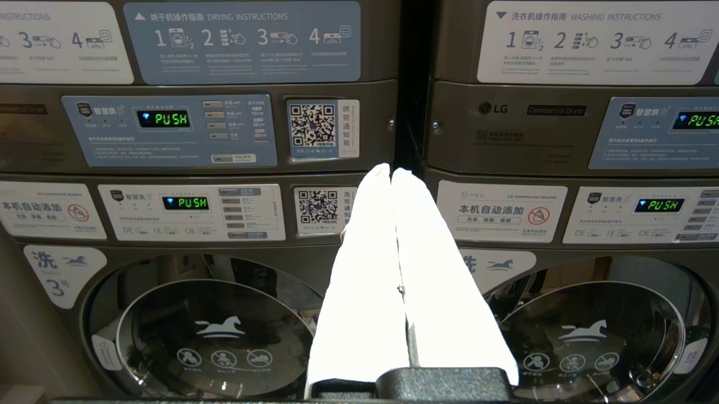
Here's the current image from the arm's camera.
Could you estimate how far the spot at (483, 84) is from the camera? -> approximately 0.503 m
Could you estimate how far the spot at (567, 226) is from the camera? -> approximately 0.600 m
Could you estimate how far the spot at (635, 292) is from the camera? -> approximately 0.691 m
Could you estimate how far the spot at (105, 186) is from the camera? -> approximately 0.583 m
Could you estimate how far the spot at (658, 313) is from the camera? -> approximately 0.719 m
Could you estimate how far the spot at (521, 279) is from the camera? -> approximately 0.668 m
